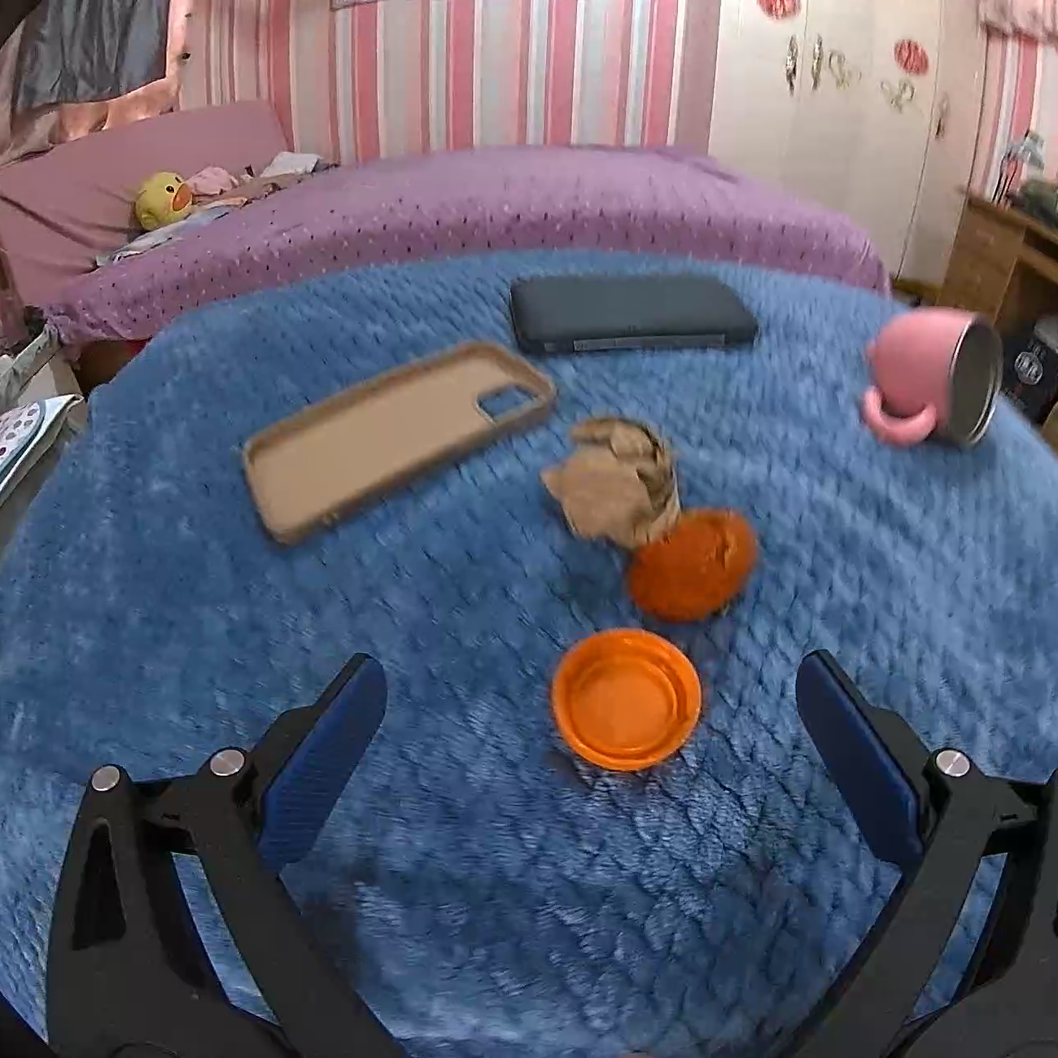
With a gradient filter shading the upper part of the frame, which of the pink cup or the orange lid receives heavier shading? the pink cup
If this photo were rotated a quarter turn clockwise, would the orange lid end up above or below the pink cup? above
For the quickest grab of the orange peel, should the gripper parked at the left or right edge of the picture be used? right
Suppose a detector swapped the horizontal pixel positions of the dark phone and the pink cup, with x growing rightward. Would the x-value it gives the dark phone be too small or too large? too large
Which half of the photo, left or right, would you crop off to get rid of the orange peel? right
